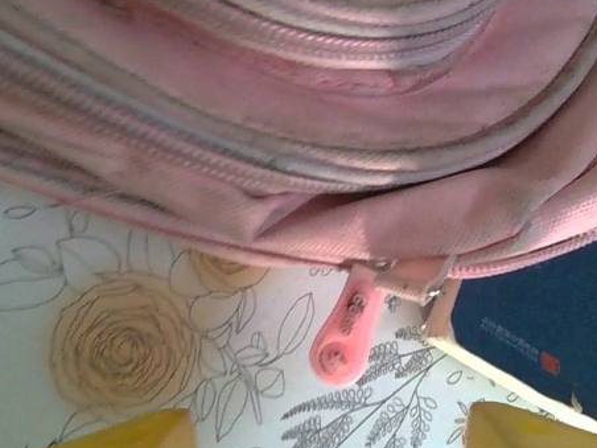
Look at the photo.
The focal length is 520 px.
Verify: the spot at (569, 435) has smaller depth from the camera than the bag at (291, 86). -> Yes.
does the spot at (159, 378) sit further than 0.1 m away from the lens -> Yes.
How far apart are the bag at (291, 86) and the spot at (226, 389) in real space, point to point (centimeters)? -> Around 8.8 cm.
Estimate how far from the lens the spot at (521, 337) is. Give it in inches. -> Around 6.3 in.
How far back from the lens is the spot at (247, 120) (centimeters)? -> Around 10.1 cm.
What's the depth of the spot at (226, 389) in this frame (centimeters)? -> Around 14.8 cm.
